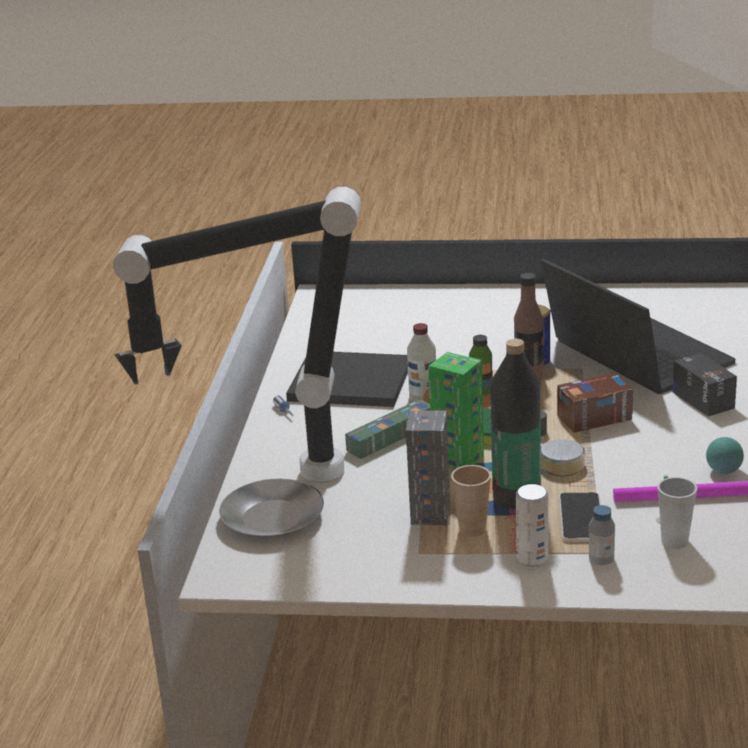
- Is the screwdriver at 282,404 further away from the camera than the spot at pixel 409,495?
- yes
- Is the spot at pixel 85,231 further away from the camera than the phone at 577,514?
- yes
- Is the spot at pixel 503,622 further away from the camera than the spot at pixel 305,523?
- yes
